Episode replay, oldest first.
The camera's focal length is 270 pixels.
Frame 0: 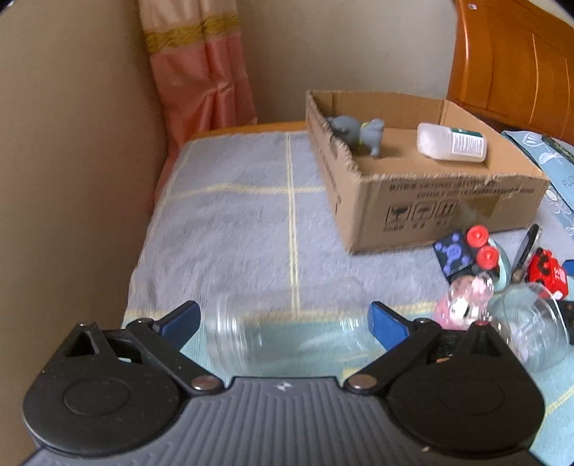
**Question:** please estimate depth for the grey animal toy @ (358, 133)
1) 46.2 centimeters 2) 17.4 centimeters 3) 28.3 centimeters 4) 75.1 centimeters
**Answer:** 3)

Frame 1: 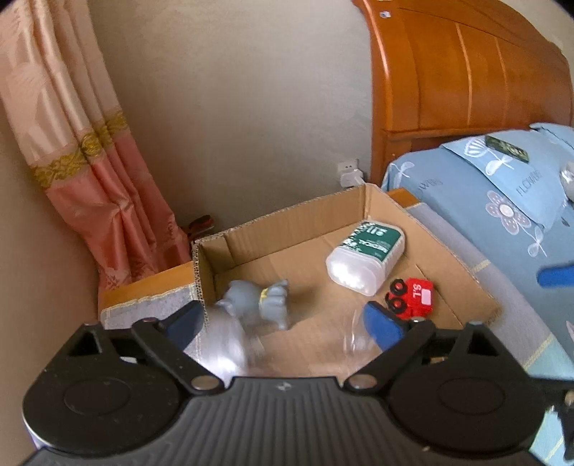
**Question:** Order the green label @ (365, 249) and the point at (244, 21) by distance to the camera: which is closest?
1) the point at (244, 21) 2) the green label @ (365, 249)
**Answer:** 2)

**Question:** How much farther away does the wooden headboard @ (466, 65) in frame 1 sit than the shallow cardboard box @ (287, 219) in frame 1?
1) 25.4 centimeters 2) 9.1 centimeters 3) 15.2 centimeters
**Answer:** 1)

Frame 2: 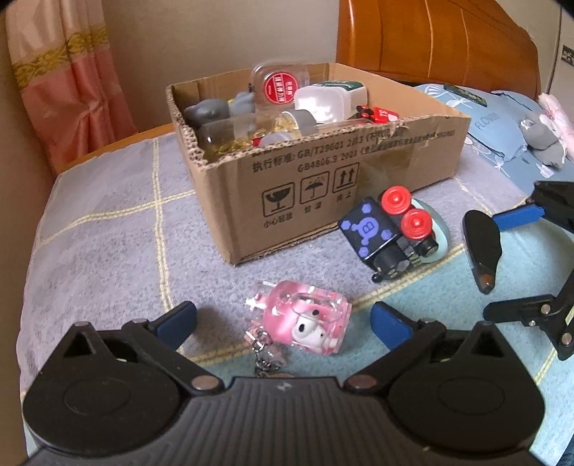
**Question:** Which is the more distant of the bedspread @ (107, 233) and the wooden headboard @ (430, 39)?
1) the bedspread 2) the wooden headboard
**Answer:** 2)

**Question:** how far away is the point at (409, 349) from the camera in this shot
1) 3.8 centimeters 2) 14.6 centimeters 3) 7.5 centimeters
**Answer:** 3)

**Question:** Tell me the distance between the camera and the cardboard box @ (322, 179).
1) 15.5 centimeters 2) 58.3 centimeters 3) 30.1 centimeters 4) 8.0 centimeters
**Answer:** 1)

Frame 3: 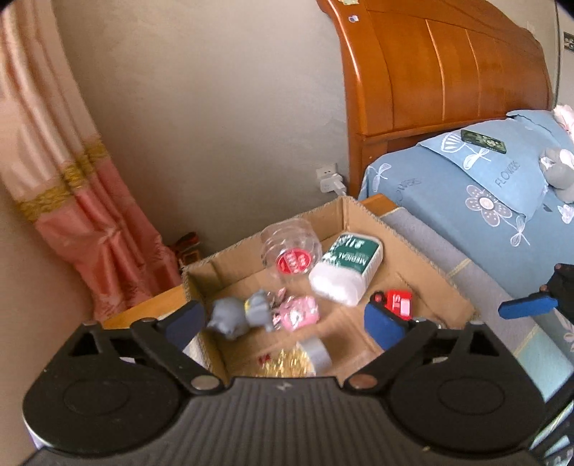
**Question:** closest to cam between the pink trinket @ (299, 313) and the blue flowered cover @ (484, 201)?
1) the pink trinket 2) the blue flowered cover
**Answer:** 1)

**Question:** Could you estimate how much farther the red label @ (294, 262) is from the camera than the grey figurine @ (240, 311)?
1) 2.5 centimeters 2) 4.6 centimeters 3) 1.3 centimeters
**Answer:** 2)

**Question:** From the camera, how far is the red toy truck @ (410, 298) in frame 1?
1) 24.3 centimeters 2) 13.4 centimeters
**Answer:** 1)

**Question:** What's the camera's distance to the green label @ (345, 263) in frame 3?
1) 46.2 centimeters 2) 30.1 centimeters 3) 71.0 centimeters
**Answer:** 2)

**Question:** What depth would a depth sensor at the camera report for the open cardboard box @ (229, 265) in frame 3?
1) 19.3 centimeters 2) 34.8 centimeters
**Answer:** 2)

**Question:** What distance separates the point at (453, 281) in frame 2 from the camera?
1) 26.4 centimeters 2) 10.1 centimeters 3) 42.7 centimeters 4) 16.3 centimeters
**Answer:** 4)

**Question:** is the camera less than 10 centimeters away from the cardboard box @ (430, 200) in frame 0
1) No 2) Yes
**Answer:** 1)

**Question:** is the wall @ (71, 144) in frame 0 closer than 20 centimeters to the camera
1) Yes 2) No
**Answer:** 2)

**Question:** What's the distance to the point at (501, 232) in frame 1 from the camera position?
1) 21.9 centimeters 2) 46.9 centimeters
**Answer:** 2)

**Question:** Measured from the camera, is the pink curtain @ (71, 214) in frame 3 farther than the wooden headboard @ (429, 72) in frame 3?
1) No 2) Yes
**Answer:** 1)

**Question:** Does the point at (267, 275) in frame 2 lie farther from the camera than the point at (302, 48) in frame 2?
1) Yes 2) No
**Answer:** 2)

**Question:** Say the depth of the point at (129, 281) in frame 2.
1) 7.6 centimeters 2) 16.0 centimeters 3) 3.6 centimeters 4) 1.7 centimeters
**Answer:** 2)

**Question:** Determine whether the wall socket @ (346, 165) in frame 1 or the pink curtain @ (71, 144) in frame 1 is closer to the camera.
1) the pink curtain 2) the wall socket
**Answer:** 1)

